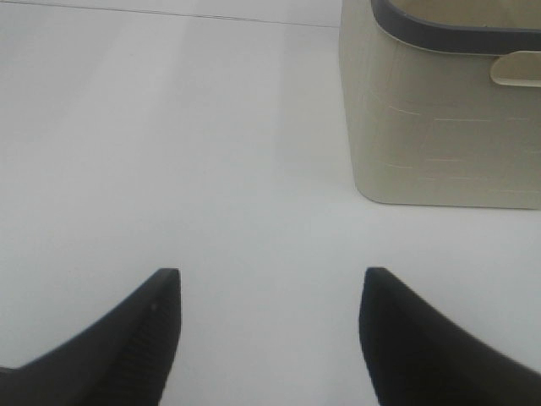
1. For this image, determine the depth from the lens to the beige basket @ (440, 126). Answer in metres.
0.364m
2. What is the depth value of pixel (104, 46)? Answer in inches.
25.0in
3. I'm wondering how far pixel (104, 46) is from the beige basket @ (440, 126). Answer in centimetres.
50.3cm
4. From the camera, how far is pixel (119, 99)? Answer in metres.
0.561m
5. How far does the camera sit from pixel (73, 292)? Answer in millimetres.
393mm
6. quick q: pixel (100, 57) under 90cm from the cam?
yes
